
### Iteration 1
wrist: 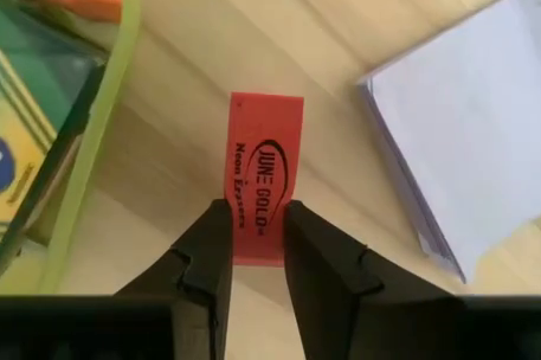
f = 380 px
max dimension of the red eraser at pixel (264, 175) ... 45 mm
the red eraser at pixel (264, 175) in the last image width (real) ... 19 mm

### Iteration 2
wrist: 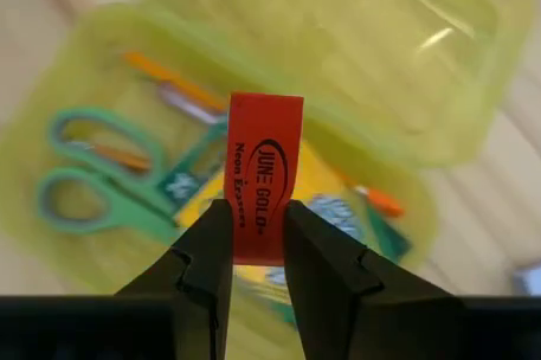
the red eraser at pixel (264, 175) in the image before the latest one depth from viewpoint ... 100 mm
